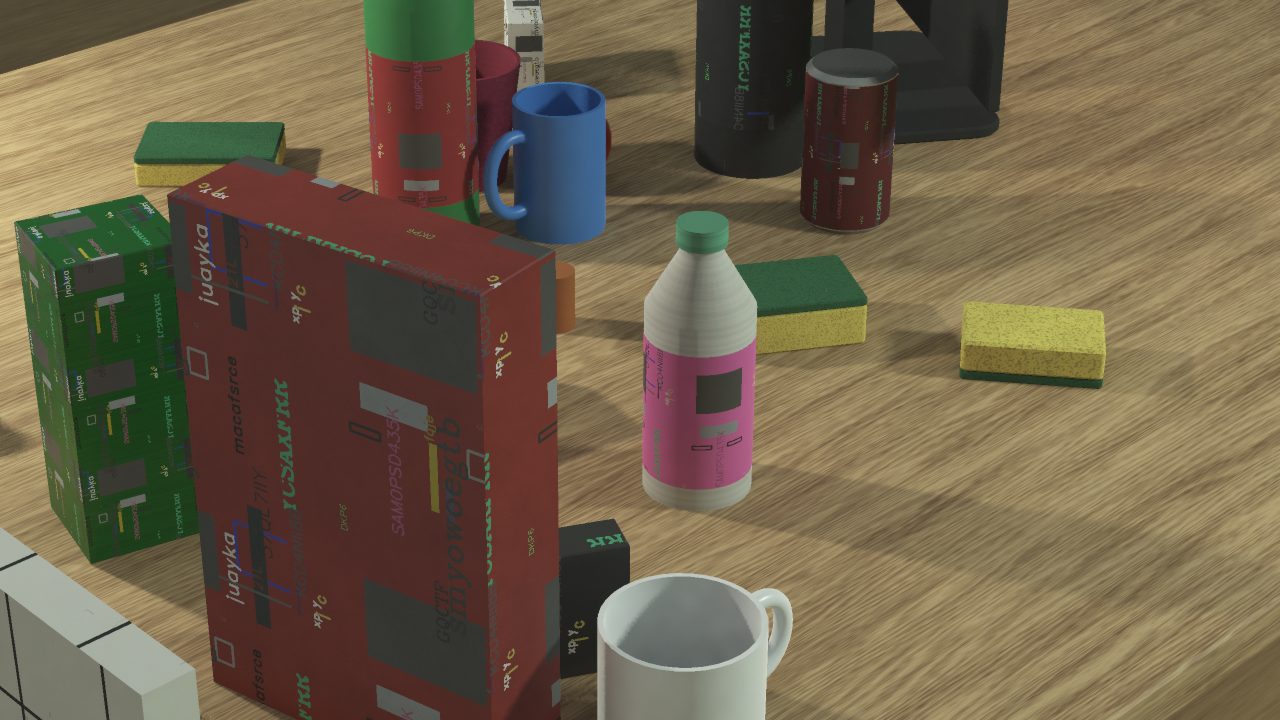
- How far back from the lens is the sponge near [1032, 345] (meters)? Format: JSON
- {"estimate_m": 1.55}
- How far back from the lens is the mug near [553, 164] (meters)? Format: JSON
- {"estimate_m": 1.71}
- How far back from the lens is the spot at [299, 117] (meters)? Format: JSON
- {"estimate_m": 1.94}
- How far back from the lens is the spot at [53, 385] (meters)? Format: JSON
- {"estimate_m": 1.35}
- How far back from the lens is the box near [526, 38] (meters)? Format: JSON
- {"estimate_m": 1.94}
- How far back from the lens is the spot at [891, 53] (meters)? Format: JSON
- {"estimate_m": 2.05}
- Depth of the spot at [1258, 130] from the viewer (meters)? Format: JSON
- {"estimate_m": 1.93}
